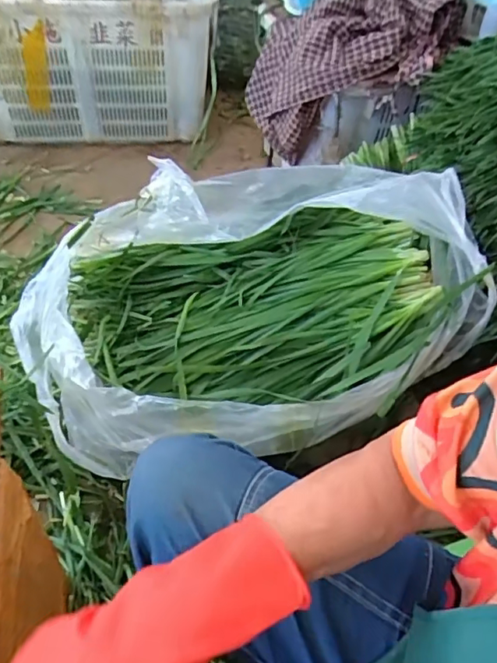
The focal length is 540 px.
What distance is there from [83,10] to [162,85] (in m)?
0.231

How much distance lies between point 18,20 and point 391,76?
82.8 cm

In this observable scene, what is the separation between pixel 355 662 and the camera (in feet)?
1.223

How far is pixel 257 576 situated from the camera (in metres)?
0.266

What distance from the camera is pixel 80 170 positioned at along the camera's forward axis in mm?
1391

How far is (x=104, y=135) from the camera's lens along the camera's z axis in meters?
1.455

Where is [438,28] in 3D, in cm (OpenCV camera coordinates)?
(34.4, -54.6, 102.0)

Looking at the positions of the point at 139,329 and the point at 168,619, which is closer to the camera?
the point at 168,619

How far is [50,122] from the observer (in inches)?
55.65

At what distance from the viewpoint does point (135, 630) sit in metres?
0.246

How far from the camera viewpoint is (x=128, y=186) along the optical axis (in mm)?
1377

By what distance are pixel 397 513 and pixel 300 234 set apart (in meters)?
0.583

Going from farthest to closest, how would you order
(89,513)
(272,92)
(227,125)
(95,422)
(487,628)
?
(227,125) → (272,92) → (89,513) → (95,422) → (487,628)

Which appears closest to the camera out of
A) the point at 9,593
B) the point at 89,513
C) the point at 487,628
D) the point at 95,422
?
the point at 487,628

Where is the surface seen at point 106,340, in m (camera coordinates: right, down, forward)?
(-0.214, 0.014, 0.805)

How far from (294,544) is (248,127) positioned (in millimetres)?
1434

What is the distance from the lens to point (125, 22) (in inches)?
49.83

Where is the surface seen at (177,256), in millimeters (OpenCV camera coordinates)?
(-109, -113, 831)

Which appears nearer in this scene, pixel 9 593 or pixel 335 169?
pixel 9 593

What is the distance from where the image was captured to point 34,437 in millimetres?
824

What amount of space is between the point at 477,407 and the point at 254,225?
544 mm

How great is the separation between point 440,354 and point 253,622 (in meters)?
0.517

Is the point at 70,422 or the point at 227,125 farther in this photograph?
the point at 227,125
